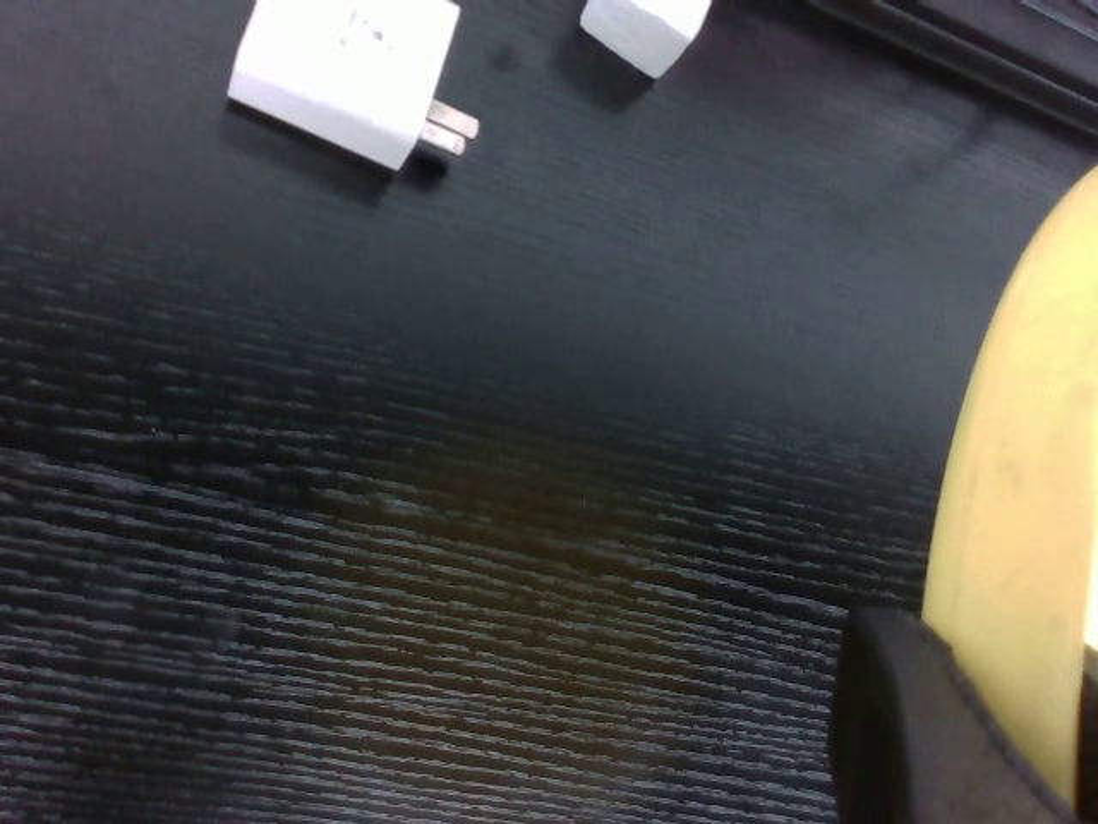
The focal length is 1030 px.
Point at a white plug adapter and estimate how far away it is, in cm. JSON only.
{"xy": [345, 78], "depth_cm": 29.3}
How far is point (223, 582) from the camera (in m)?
0.281
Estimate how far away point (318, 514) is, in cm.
29.4
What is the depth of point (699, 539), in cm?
34.0
